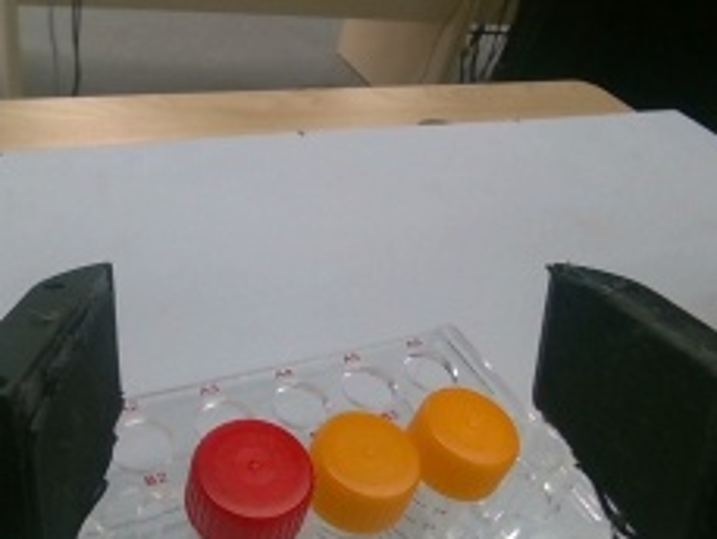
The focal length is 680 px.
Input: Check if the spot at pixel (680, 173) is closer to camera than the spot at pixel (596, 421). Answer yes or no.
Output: no
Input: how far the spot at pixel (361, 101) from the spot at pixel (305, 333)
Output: 0.311 metres
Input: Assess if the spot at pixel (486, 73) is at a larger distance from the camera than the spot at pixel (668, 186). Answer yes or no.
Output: yes
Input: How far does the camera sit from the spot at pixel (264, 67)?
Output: 2.179 metres
